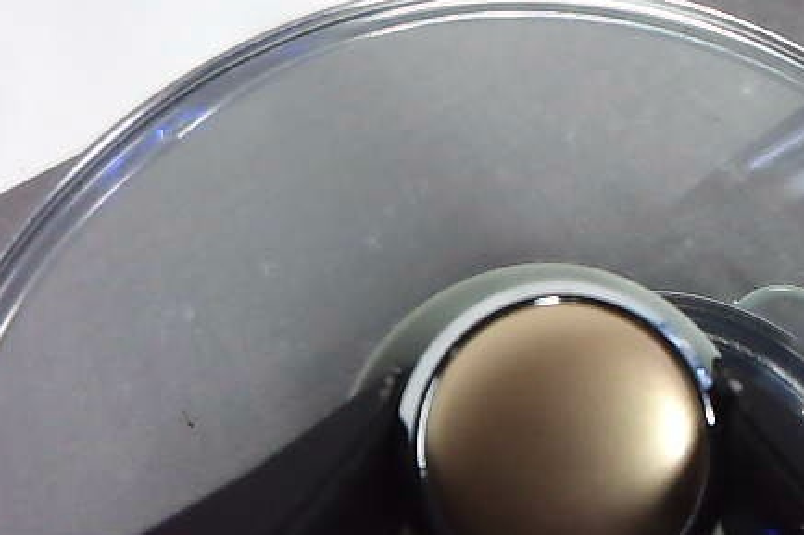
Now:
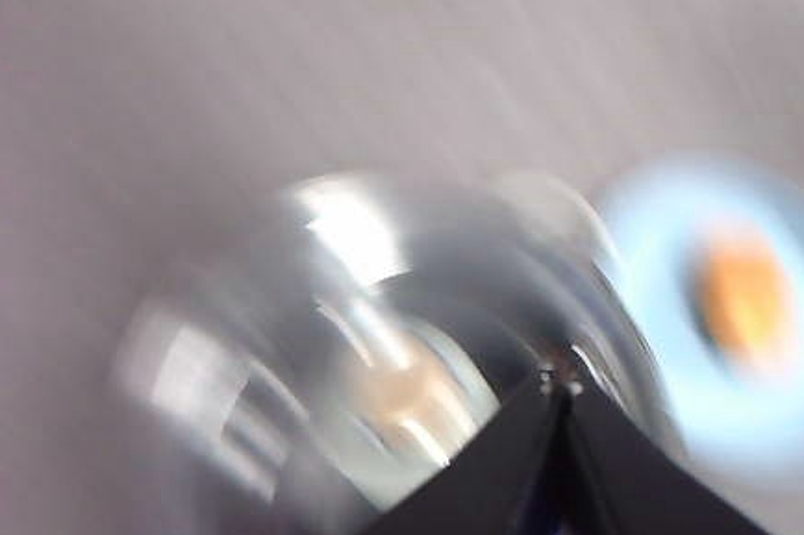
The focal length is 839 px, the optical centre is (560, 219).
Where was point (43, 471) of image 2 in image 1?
hidden
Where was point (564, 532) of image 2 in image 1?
on the gripper
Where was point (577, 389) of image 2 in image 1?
on the gripper
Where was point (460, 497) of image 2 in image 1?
on the gripper
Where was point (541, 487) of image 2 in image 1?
on the gripper
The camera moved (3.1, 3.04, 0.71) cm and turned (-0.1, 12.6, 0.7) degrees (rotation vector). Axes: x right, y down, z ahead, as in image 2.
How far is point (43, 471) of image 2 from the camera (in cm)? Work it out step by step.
Same point in image 1: hidden, so can't triangulate
Depth by eye ≈ 50.4 cm
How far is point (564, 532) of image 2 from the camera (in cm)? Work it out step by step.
Same point in image 1: it moves with the camera, so can't triangulate
Depth by eye ≈ 11.7 cm
